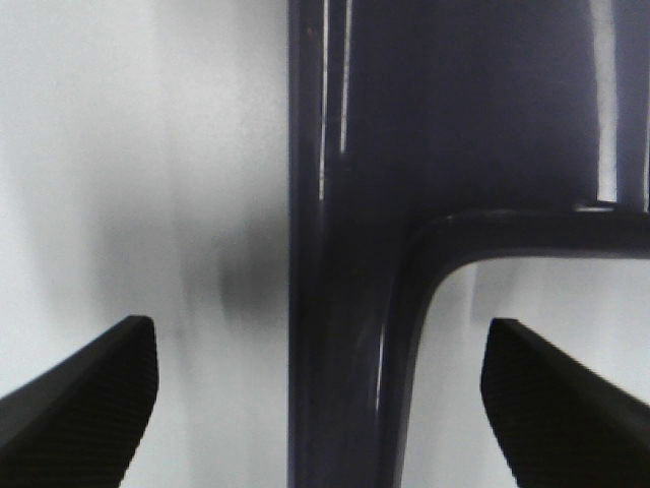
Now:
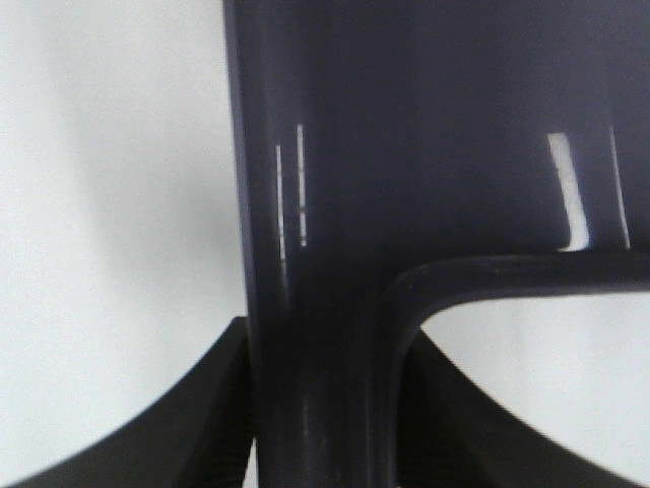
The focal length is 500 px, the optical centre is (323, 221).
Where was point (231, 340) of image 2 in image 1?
on the gripper
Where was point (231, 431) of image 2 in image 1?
on the gripper
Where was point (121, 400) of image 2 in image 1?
hidden
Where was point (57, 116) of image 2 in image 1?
out of view
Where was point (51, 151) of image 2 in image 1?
out of view
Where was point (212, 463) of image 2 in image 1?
on the gripper
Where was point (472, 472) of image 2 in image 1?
on the gripper
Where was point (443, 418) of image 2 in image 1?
on the gripper
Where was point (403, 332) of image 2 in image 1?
on the gripper
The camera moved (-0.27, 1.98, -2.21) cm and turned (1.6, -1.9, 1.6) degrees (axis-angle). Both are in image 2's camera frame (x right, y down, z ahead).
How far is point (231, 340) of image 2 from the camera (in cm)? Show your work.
Match in image 1: it moves with the camera, so can't triangulate
Estimated depth ≈ 10.2 cm
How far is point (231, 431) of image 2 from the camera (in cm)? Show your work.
Match in image 1: it moves with the camera, so can't triangulate
Estimated depth ≈ 8.7 cm
